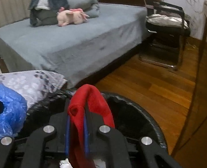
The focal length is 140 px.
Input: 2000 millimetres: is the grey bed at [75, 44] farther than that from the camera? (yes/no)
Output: no
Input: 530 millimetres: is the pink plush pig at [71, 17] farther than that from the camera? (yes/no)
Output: yes
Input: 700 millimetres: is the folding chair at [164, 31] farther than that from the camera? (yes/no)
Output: yes
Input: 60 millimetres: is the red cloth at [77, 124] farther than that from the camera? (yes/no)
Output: yes
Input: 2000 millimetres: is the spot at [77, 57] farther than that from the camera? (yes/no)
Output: no
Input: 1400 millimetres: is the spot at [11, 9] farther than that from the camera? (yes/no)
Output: yes
